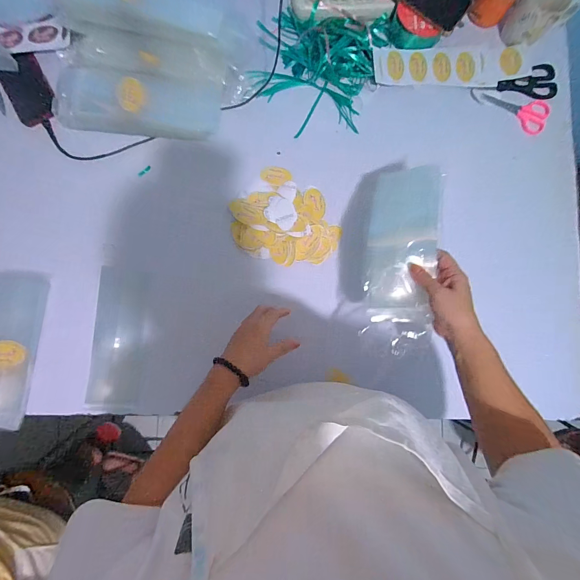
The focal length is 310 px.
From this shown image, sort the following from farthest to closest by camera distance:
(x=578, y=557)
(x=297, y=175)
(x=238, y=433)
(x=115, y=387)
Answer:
1. (x=297, y=175)
2. (x=115, y=387)
3. (x=238, y=433)
4. (x=578, y=557)

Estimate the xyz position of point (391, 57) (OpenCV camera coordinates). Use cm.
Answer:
(21.3, -48.8, 65.0)

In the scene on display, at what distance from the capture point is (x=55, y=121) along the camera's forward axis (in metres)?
0.611

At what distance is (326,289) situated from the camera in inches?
24.14

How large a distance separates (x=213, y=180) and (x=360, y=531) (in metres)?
0.591

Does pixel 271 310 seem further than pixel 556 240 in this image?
No

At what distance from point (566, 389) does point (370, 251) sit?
0.575 metres

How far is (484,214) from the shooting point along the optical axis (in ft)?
2.457

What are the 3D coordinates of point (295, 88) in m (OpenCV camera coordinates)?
(0.012, -0.413, 0.637)

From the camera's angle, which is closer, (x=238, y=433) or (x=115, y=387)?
(x=238, y=433)

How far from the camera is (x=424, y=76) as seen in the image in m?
0.657

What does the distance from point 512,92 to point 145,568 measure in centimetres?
95.0

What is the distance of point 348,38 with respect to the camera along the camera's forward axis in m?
0.625

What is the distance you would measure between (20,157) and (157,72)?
1.042 ft

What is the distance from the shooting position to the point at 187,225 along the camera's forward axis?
1.998 ft

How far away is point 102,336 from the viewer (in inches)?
22.88

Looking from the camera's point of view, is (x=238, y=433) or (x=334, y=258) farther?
(x=334, y=258)

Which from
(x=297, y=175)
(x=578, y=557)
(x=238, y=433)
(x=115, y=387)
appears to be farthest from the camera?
(x=297, y=175)

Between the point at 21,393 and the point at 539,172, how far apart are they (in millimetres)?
1123

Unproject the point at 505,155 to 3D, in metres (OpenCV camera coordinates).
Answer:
(0.471, -0.294, 0.678)

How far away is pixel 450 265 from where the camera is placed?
0.457 meters

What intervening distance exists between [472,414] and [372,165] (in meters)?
0.497

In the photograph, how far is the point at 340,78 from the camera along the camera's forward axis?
650mm
